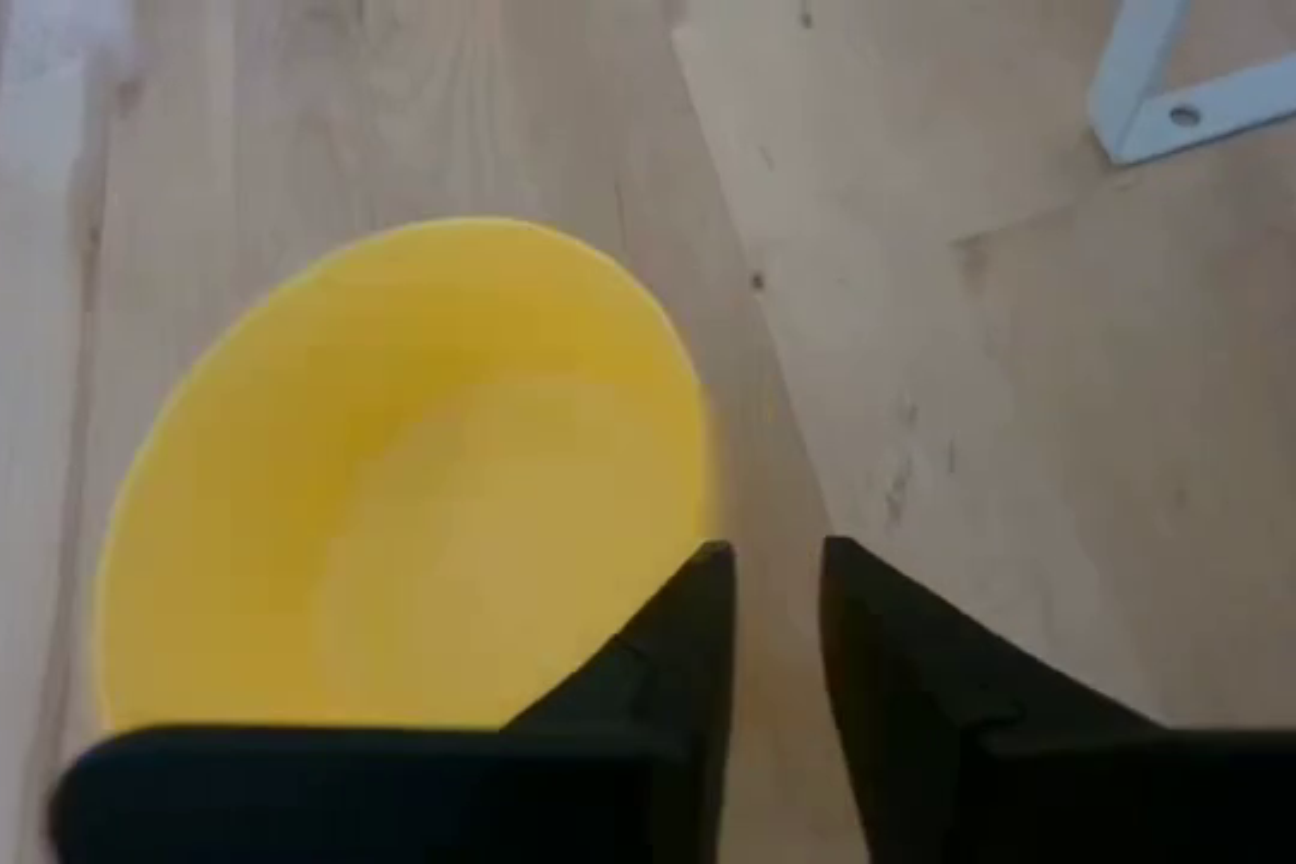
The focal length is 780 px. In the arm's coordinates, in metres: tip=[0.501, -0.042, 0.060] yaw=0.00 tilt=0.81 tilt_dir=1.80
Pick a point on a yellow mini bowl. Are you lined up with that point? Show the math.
Yellow mini bowl: at (411, 507)
Spot straight below the gripper: (810, 639)
Offset right in the picture ≈ -0.082 m
Offset up in the picture ≈ 0.027 m
Picture right, in the arm's axes = (cos(yaw), sin(yaw)) = (cos(0.00), sin(0.00)) = (1.000, 0.000)
Picture up, in the arm's axes = (-sin(yaw), cos(yaw)) = (0.000, 1.000)
Move = offset right × picture right + offset up × picture up = -0.082 × (1.000, 0.000) + 0.027 × (0.000, 1.000) = (-0.082, 0.027) m
Target = tip + move = (0.501, -0.042) + (-0.082, 0.027) = (0.419, -0.015) m
Length of the move = √((-0.082)² + 0.027²) = 0.086 m
Lined up (within 0.02 m)? 0.086 ≥ 0.02, so no
